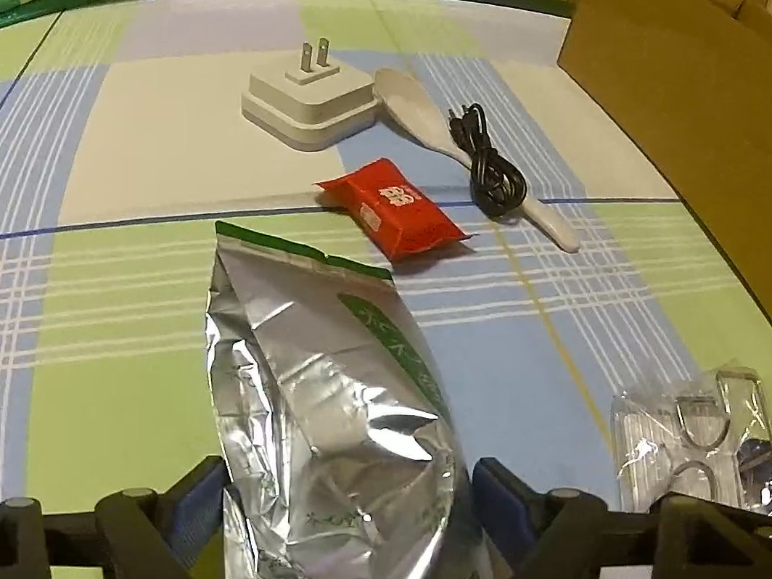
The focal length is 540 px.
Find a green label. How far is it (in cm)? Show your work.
Position in the image: (366, 313)
Opposite edges: (352, 295), (444, 400)
Span in the image = √((444 − 352)² + (400 − 295)²) = 140 px
Actual span ≈ 4.4 cm
Distance from the camera = focal length × actual span / span in the image = 540 × 4.4 / 140 = 17.0 cm
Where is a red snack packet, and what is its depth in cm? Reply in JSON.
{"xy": [399, 218], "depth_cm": 23.4}
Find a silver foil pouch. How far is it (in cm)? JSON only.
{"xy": [347, 502], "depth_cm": 13.0}
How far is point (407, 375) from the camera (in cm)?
15.2
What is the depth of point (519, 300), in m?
0.240
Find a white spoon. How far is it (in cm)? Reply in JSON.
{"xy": [411, 106], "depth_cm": 30.0}
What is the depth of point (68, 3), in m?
0.373
